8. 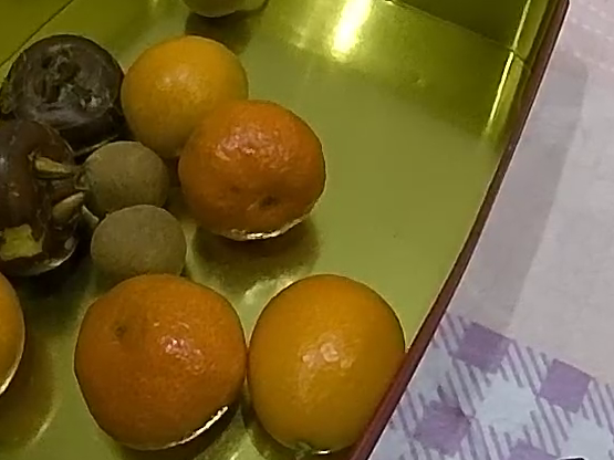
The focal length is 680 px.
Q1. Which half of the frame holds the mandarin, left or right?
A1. Left.

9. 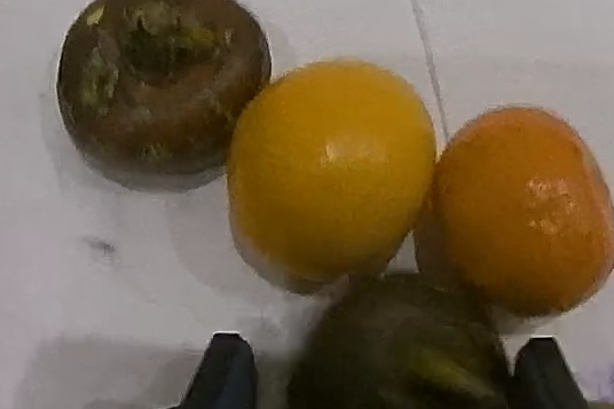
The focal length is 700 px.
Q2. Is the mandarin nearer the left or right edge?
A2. Right.

